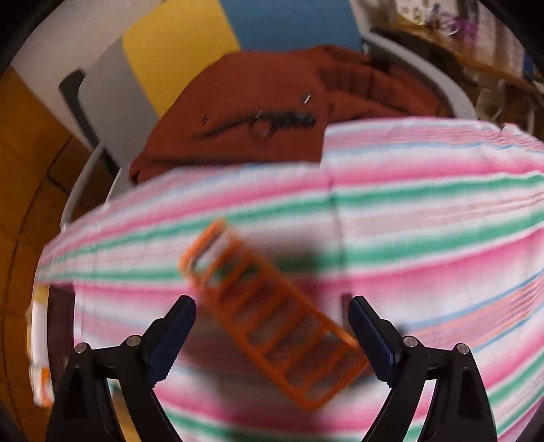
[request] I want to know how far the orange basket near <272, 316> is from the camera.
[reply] It's roughly 5.3 inches from the lens.
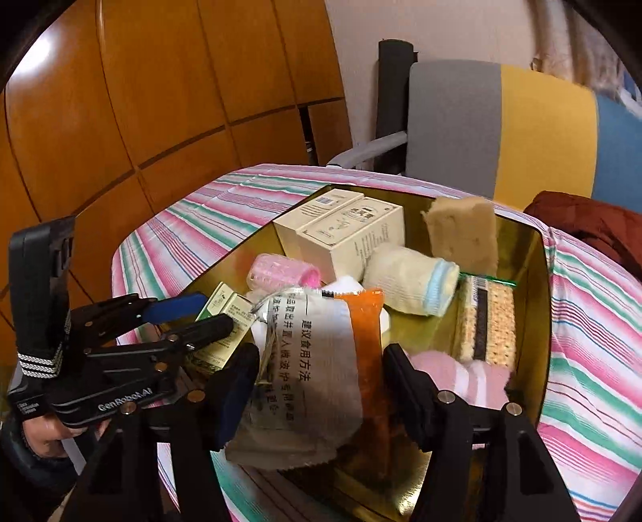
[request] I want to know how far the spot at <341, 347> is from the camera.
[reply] It's roughly 3.7 inches from the lens.
